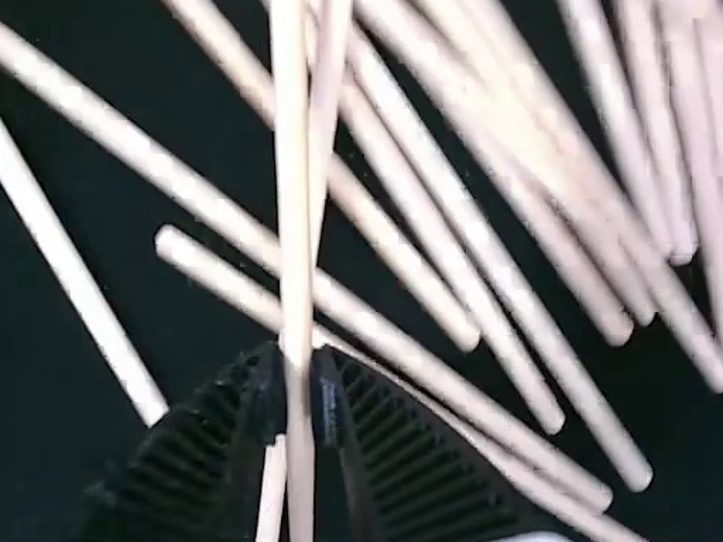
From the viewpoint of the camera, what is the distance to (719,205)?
15.7cm

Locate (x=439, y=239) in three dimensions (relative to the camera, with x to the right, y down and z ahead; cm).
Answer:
(1.8, -0.7, 14.8)

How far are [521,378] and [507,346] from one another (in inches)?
0.40

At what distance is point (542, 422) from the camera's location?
0.552 feet

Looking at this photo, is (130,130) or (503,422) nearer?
(130,130)

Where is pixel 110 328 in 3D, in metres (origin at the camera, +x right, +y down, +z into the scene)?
(-0.057, 0.013, 0.143)

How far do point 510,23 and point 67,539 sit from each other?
125 mm

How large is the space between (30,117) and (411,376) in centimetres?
10.3

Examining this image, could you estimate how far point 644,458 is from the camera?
0.177 metres

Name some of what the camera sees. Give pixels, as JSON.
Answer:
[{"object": "chopstick", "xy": [293, 163]}]

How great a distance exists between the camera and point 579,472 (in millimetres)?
175

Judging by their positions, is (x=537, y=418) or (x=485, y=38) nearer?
(x=485, y=38)

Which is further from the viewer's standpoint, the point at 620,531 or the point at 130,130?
the point at 620,531

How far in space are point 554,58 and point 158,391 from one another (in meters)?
0.117

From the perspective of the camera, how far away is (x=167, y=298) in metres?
0.145

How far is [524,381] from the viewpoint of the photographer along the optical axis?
16.3 cm

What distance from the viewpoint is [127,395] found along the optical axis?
0.150m

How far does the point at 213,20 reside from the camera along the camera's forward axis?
12.8cm
